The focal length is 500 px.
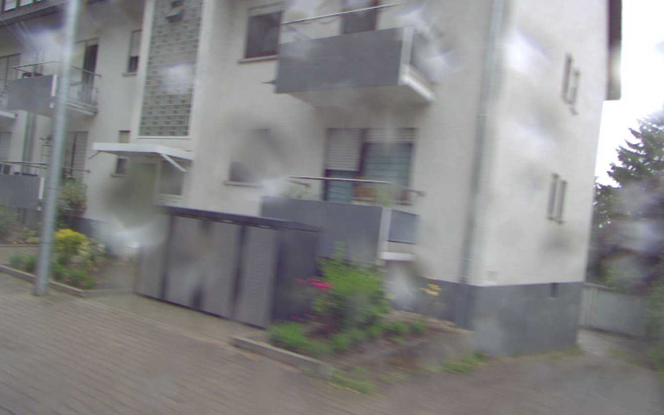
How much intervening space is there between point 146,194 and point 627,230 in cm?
1936

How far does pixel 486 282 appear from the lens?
8.45 m

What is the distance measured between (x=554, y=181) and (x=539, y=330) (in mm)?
3492

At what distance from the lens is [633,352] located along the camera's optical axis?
18211 millimetres

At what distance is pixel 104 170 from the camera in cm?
1508

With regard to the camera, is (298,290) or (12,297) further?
(12,297)

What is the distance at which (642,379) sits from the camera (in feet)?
36.6

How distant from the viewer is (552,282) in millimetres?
12824

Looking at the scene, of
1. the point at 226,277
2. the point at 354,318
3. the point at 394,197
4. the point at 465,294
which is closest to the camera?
the point at 354,318

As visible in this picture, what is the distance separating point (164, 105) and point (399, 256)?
7501 millimetres

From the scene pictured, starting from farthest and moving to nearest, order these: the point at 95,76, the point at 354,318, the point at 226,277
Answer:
the point at 95,76 → the point at 226,277 → the point at 354,318

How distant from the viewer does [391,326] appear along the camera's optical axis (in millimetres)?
6995

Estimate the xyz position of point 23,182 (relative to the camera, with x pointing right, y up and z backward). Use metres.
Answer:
(-9.02, 0.68, -15.03)

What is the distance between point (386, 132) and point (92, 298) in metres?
5.76

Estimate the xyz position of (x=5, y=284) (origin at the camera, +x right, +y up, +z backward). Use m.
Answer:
(-4.94, -1.13, -7.70)

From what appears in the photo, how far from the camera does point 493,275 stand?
883cm

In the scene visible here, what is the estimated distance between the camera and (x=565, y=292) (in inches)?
567

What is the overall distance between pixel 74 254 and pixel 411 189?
6043 mm

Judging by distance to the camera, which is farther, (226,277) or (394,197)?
(394,197)

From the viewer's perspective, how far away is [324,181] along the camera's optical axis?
8674 mm

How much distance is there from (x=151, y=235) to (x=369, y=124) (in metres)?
4.57

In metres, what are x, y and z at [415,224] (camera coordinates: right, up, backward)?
(1.50, -0.29, -8.93)

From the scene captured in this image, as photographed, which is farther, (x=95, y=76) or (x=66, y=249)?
(x=95, y=76)
